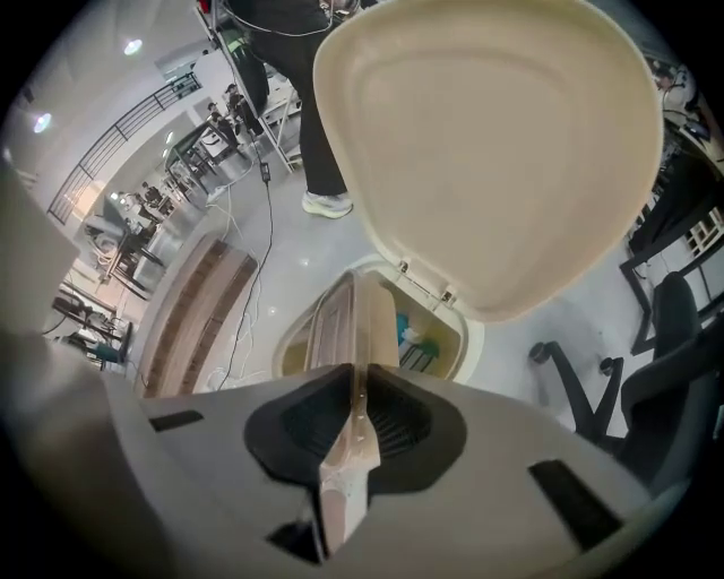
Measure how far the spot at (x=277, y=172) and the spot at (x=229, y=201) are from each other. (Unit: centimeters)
61.5cm.

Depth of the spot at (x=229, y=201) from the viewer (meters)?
1.178m.

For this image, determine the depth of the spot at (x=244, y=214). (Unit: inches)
52.6in.

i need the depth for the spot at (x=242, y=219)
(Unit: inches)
52.2in.

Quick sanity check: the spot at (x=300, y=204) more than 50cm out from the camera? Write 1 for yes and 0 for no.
1

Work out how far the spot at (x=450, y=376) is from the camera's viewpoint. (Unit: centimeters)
17.1cm.

